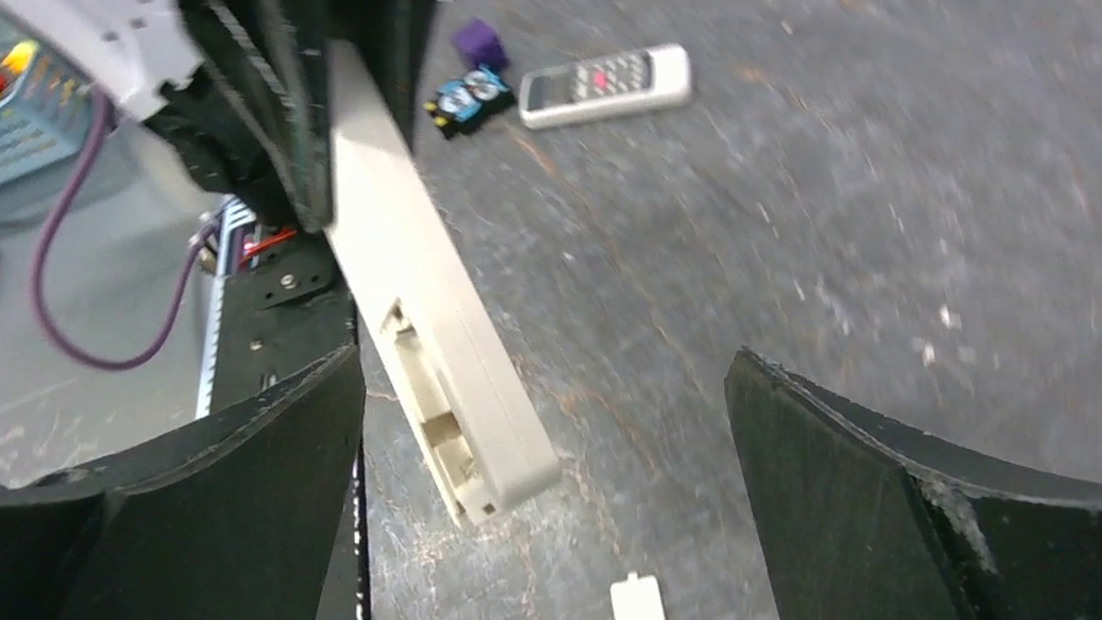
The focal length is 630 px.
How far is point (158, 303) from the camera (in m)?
0.526
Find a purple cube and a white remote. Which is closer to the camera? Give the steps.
Purple cube: pixel (480, 47), depth ~ 53.8 cm
White remote: pixel (633, 81), depth ~ 47.8 cm
Compare the depths: 47.8 < 53.8
Closer: white remote
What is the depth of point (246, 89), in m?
0.188
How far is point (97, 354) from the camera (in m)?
0.514
